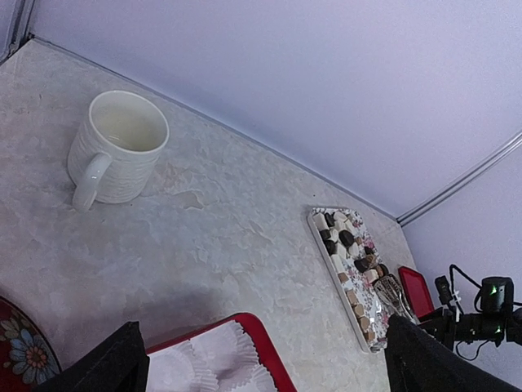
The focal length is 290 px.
Looking at the gripper, is the white mug off to its left or its right? Left
How far forward is the white mug, measured from the fingertips along where the gripper points? 9.8 inches
Measure how far the white mug sits above or below the gripper's centerline in the wrist view. Up: 0.5 inches
